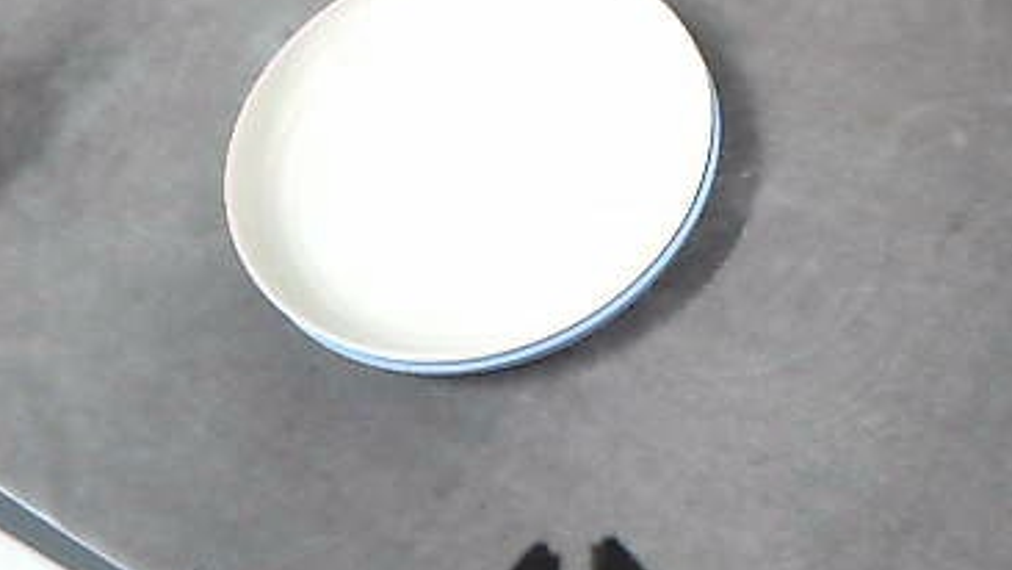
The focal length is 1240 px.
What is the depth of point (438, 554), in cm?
44.6
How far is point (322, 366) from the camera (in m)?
0.50
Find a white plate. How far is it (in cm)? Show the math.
Location: (476, 150)
Edges: (241, 259), (701, 62)
Apparent span = sqrt((701 - 241)^2 + (259 - 62)^2) = 500 px
Physical span: about 20.0 cm
Distance from the camera = focal length * physical span / apparent span = 1240 * 20.0 / 500 = 49.6 cm
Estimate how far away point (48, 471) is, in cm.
50.7
